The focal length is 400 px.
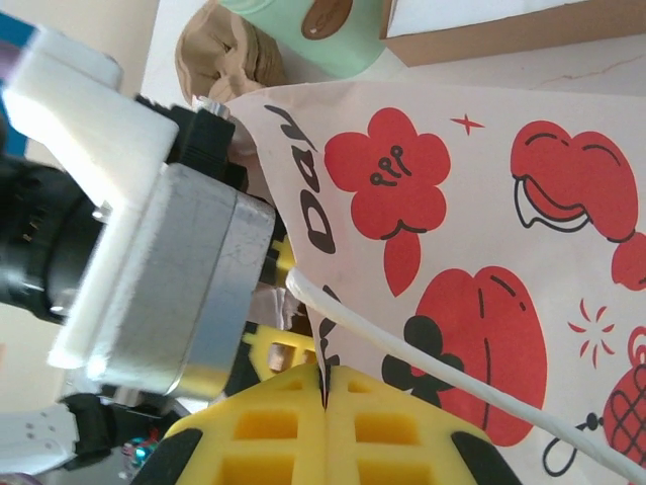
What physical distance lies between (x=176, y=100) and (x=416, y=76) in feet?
1.328

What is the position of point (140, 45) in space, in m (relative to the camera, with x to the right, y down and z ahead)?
(-0.351, -0.378, 0.752)

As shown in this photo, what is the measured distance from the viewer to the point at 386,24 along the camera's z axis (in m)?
0.340

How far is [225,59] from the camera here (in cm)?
45.4

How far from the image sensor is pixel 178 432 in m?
0.064

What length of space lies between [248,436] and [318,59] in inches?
15.15

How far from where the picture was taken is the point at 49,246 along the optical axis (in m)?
0.134

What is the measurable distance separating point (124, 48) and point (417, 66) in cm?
61.4

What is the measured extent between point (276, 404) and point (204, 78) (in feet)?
1.471

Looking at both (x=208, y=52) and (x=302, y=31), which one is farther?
(x=208, y=52)

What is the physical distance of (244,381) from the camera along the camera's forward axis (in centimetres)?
13.0

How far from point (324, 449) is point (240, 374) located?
0.076m

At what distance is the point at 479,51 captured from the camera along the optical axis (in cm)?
33.0

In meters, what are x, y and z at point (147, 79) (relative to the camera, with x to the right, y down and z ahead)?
(-0.305, -0.282, 0.682)

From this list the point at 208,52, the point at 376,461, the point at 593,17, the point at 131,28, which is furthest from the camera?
the point at 131,28

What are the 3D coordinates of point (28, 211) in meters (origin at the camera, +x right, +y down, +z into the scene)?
(-0.103, -0.011, 0.137)

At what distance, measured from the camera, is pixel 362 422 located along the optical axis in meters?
0.071

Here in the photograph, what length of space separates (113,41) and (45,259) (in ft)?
2.454

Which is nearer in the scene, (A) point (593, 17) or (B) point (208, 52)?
(A) point (593, 17)

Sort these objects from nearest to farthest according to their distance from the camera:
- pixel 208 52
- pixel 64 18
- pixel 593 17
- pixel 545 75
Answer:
pixel 593 17 < pixel 545 75 < pixel 208 52 < pixel 64 18

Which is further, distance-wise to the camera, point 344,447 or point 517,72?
point 517,72

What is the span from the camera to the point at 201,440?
0.061m

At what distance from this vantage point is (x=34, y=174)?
5.64 inches
